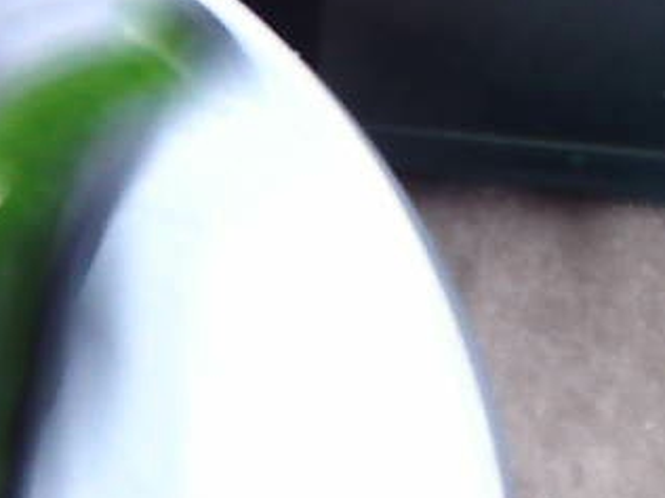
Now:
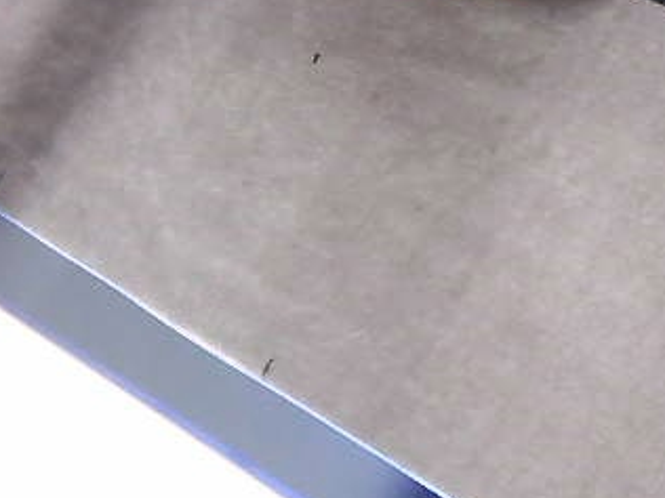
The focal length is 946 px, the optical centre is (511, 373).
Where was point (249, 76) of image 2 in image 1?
out of view
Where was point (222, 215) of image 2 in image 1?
out of view
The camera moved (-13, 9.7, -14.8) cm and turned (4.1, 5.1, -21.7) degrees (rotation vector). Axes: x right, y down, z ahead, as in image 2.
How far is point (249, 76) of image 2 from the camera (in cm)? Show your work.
In image 1: out of view, so can't triangulate
Depth ≈ 49.7 cm
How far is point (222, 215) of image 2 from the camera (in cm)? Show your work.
In image 1: out of view, so can't triangulate
Depth ≈ 48.5 cm
